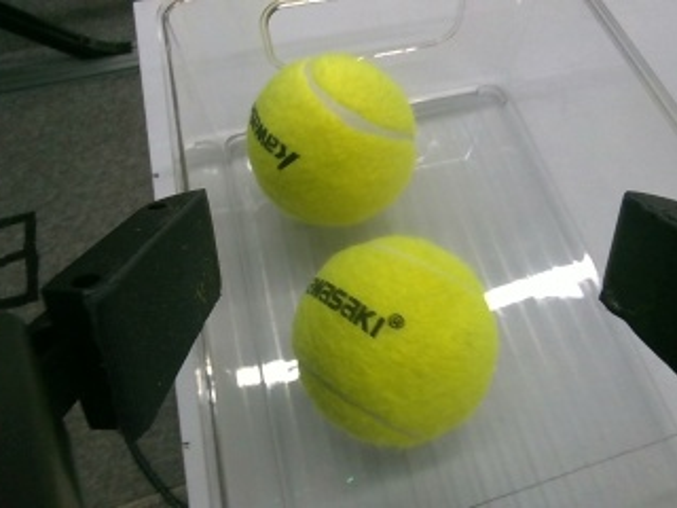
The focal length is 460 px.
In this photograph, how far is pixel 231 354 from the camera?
0.182m

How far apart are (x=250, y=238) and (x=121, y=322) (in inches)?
5.30

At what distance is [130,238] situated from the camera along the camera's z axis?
0.080m

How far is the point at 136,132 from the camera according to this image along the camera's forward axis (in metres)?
1.085

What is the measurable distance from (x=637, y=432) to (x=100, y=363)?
18.3 centimetres

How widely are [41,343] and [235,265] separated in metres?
0.130

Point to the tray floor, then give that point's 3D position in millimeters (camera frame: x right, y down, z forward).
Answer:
(570, 212), at (108, -19, 204)

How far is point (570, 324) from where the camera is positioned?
18.1 cm

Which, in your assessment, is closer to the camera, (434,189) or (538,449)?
(538,449)

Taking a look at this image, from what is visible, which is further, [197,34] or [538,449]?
[197,34]

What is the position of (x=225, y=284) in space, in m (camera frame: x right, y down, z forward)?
(-0.046, 0.013, 0.194)

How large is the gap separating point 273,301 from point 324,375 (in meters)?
0.061

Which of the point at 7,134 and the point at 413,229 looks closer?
the point at 413,229

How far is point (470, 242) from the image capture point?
0.198 meters

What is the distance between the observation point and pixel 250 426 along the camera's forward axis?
17.0 centimetres

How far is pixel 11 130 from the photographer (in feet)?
3.615

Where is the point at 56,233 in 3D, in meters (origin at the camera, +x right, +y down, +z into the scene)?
(-0.571, -0.041, 0.988)

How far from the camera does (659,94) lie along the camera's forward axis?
0.235m
